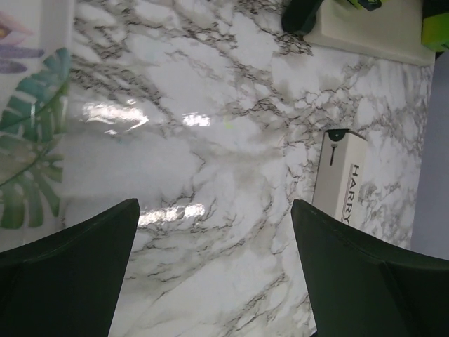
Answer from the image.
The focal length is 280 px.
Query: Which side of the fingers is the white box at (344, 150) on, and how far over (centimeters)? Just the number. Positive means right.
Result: 14.9
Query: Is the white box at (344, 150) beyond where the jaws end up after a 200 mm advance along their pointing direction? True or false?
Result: False
